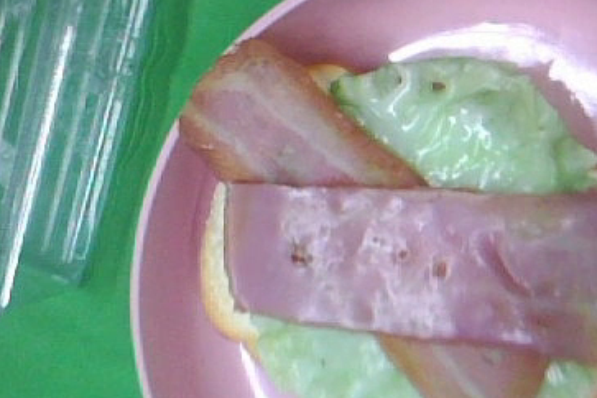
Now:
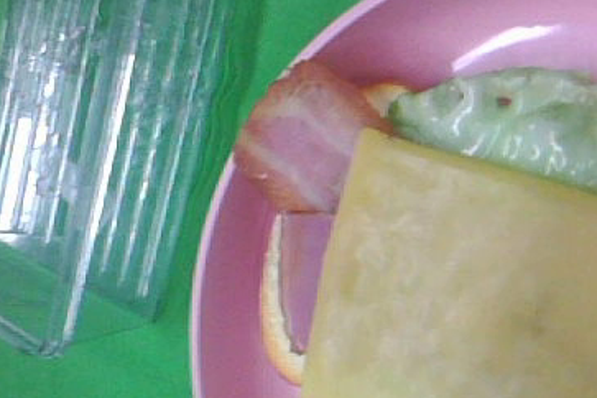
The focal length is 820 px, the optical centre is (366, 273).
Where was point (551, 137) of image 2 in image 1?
[480, 120]
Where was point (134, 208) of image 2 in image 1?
[58, 175]
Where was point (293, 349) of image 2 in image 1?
[237, 308]
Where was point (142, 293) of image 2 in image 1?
[67, 258]
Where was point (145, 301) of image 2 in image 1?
[71, 266]
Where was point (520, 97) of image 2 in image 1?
[453, 84]
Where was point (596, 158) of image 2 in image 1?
[519, 140]
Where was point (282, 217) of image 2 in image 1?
[226, 186]
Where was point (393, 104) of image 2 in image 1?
[335, 83]
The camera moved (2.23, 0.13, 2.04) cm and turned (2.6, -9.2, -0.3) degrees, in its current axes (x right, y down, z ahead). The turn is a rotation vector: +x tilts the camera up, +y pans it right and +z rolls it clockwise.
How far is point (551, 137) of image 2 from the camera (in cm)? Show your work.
In image 1: (480, 120)
Lens distortion: small
With the camera's turn undone = (480, 120) rotated by (-2.6, 9.2, 0.3) degrees = (618, 154)
Shift in x = 618 - 551 = 67 px
Pixels from centre = 618 - 366 = 252 px
Depth = (focal length * move right - pixels from centre * move ahead) / shift = (820 * 2.23 - 252 * 2.04) / 67 = (1828.6 - 514.08) / 67 = 1314.52 / 67 = 19.6 cm
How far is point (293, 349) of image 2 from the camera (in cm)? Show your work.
In image 1: (237, 308)
Lens distortion: small
With the camera's turn undone = (237, 308) rotated by (-2.6, 9.2, 0.3) degrees = (369, 344)
Shift in x = 369 - 293 = 76 px
Pixels from centre = 369 - 366 = 3 px
Depth = (focal length * move right - pixels from centre * move ahead) / shift = (820 * 2.23 - 3 * 2.04) / 76 = (1828.6 - 6.12) / 76 = 1822.48 / 76 = 24.0 cm
